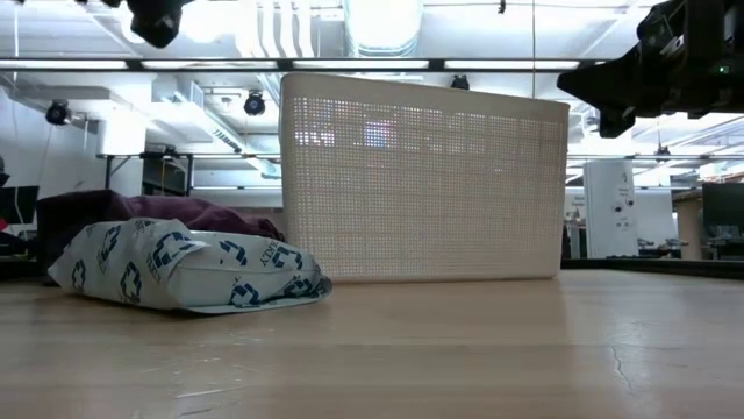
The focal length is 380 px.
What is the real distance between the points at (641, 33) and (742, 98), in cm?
12.1
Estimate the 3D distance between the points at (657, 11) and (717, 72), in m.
0.087
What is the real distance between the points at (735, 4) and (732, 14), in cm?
1.0
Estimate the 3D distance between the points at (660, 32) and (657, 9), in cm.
2.2
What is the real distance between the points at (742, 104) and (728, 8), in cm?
10.6
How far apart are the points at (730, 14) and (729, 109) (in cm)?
9.9
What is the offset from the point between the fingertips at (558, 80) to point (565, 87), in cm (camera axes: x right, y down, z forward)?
0.7, 0.8, -0.1
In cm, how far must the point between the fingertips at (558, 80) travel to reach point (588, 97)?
3.5
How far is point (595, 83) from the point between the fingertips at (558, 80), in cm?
3.6
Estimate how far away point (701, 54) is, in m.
0.296
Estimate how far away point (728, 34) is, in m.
0.380
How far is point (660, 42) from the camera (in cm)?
39.2
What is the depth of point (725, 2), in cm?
38.7
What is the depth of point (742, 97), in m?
0.354
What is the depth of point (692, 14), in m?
0.302
